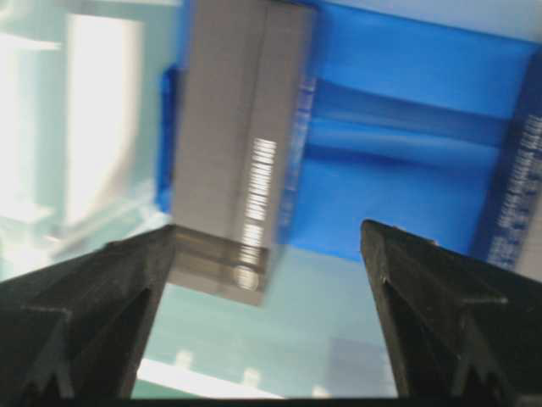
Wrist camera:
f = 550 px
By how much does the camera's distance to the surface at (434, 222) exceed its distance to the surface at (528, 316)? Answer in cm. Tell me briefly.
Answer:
The surface at (434, 222) is farther by 24.7 centimetres.
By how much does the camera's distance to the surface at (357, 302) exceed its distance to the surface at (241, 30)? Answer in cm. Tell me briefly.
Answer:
The surface at (357, 302) is farther by 14.1 centimetres.
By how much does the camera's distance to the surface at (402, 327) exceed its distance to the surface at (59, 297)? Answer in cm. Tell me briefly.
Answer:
The surface at (402, 327) is farther by 4.0 centimetres.
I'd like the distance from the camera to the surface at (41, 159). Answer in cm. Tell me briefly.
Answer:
Roughly 22.5 centimetres from the viewpoint.
